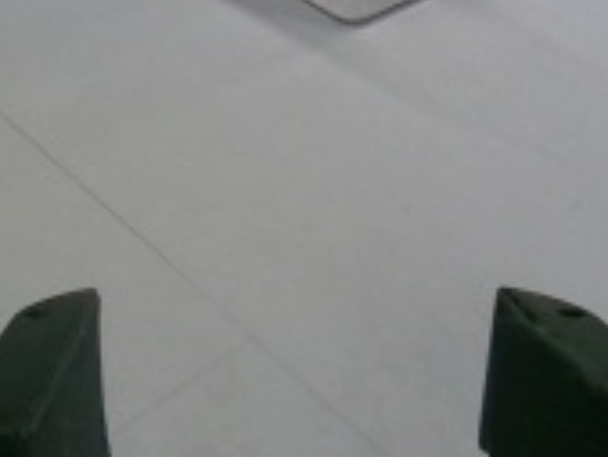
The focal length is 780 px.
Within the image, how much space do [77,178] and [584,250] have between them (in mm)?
140

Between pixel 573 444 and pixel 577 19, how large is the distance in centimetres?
24.1

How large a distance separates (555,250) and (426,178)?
0.135 feet

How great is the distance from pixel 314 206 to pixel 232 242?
26mm

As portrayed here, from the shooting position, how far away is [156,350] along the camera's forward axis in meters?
0.181

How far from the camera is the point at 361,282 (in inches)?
7.87

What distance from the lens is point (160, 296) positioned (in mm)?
193

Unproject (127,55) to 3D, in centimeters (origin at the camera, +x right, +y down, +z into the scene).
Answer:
(-6.1, -5.9, 27.0)

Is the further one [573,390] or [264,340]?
[264,340]

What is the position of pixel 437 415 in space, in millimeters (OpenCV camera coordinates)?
(29, 41, 172)

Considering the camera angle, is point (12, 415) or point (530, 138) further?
point (530, 138)

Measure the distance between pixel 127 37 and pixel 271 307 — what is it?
0.134 metres

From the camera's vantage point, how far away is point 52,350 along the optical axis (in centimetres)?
8.2

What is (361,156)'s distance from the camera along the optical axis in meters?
0.236

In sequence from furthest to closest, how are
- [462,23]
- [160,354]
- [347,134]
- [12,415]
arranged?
1. [462,23]
2. [347,134]
3. [160,354]
4. [12,415]

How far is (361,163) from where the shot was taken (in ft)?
0.766

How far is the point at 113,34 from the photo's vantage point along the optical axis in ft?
0.920

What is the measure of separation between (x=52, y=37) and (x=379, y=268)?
15.3 centimetres

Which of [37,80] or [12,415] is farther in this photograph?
[37,80]

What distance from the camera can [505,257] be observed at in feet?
0.684

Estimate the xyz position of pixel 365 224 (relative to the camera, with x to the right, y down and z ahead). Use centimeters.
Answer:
(1.6, -0.1, 21.5)

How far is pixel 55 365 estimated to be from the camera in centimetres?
7.9

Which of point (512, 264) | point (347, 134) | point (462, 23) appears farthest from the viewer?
point (462, 23)
